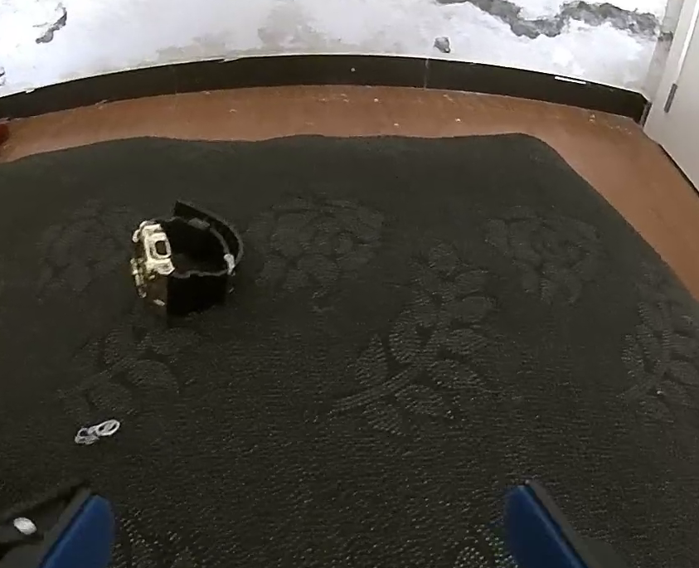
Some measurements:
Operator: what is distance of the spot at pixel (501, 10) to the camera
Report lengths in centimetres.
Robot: 135
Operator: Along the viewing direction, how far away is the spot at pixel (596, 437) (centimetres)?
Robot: 24
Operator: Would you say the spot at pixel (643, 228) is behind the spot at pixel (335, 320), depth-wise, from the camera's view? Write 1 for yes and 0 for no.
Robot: 1
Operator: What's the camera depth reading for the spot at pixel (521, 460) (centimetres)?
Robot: 23
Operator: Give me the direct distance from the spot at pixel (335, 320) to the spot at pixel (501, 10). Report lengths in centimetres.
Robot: 146
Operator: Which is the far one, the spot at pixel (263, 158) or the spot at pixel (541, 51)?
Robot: spot at pixel (541, 51)
